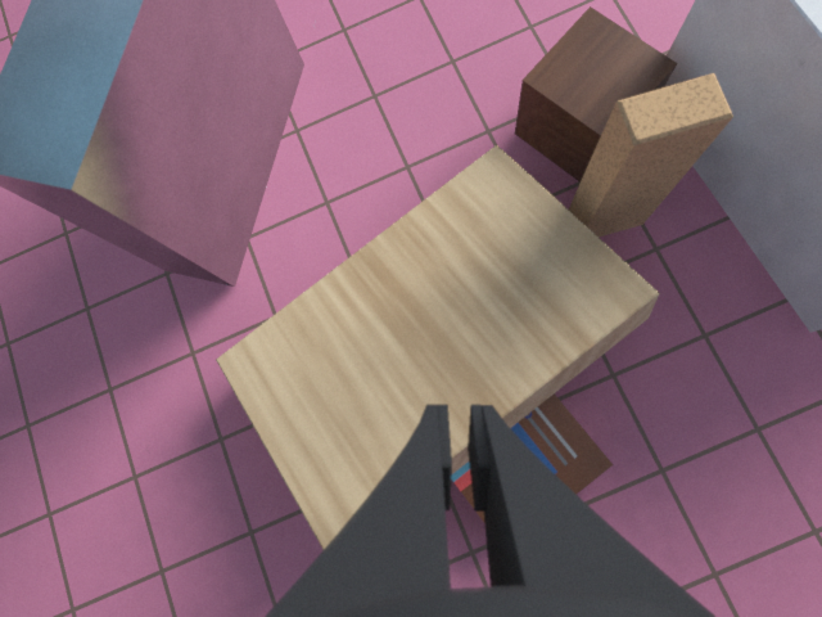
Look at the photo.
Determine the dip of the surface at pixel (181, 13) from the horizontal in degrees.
90 deg
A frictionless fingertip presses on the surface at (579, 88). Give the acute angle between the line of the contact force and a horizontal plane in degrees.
90 deg
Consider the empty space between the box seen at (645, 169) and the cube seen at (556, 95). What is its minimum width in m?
0.008 metres
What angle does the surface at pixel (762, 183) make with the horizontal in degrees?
90 deg
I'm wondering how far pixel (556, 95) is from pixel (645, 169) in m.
0.045 metres
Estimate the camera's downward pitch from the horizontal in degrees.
77 deg
